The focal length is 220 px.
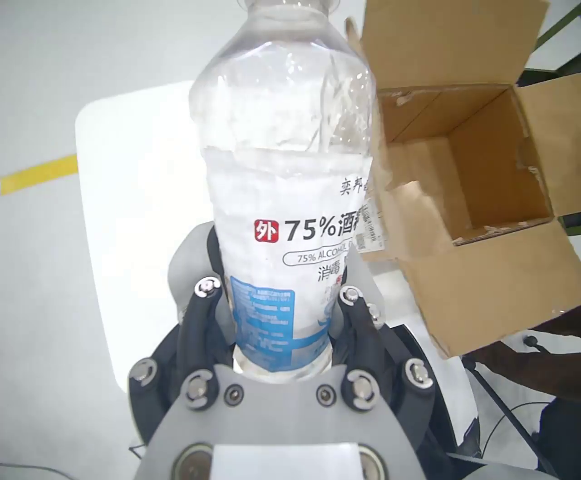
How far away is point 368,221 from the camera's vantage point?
29.9cm

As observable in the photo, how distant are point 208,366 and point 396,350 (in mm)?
65

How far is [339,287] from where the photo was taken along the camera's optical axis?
0.318 ft

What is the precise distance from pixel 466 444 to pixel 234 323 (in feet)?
3.597

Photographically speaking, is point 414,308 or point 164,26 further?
point 164,26

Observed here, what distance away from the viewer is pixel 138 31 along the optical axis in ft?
3.473

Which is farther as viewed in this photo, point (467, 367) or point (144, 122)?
point (467, 367)

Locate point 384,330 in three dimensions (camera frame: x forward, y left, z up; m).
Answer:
(0.085, -0.040, -0.035)

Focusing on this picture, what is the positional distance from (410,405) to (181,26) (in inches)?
66.75

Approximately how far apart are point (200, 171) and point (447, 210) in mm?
526

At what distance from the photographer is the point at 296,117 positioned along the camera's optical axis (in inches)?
2.40

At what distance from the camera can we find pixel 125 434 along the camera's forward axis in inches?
36.71

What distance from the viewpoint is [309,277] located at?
81mm

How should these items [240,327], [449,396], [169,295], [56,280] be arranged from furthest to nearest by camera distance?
[56,280], [449,396], [169,295], [240,327]

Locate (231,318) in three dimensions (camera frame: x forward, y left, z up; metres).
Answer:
(0.097, 0.023, -0.034)

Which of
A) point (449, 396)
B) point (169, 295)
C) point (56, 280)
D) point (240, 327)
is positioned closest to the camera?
point (240, 327)

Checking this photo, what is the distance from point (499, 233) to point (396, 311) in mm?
222

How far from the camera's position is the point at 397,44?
25.5 centimetres

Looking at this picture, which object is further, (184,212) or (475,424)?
(475,424)

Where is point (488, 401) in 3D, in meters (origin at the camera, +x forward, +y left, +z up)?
(1.047, -1.105, -0.855)

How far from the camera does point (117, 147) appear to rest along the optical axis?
411mm

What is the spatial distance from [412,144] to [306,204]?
0.527 meters

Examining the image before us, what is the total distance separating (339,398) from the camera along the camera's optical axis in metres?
0.057
